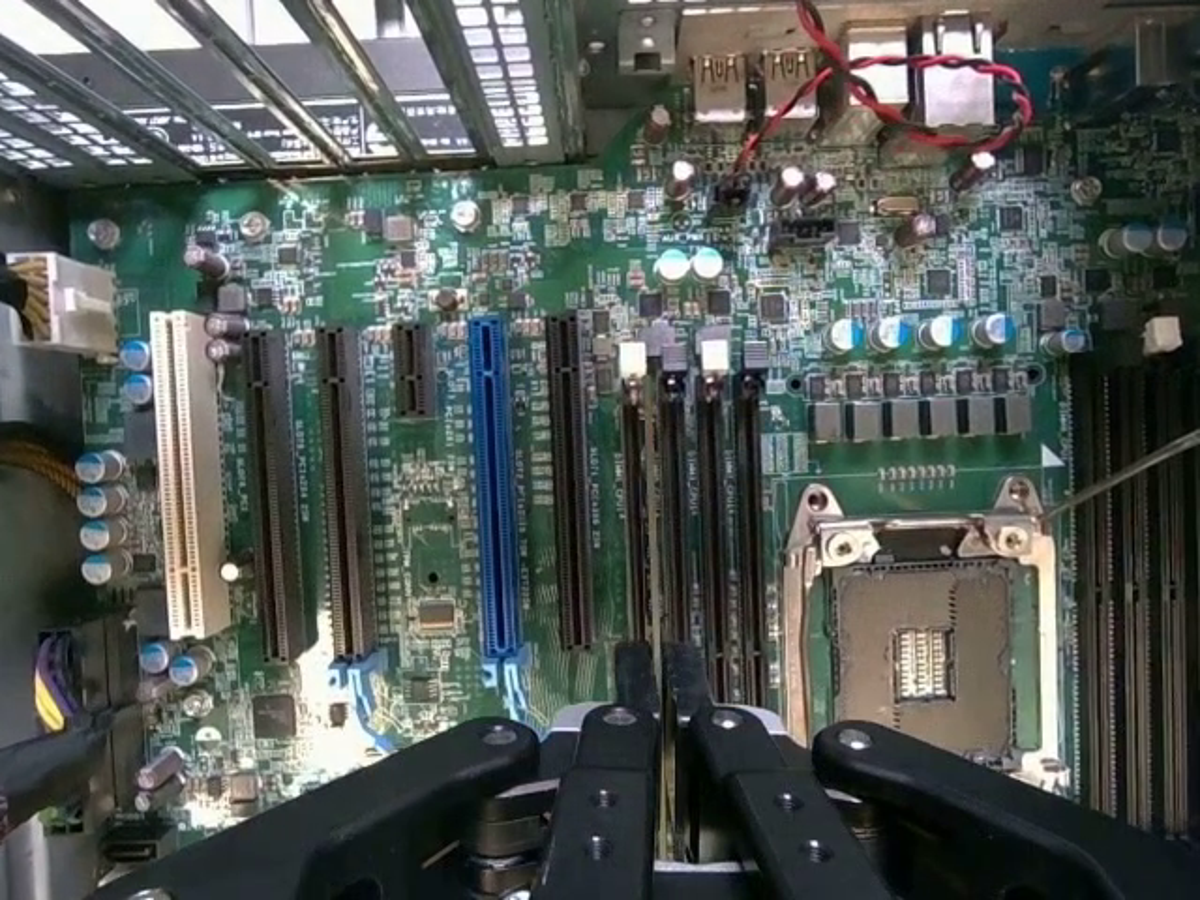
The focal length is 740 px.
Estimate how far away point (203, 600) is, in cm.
19.3
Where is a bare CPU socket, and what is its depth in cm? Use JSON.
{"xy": [929, 647], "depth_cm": 20.6}
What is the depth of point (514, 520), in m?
0.205
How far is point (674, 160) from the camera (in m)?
0.202
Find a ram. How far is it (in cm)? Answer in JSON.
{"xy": [651, 509], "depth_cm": 20.4}
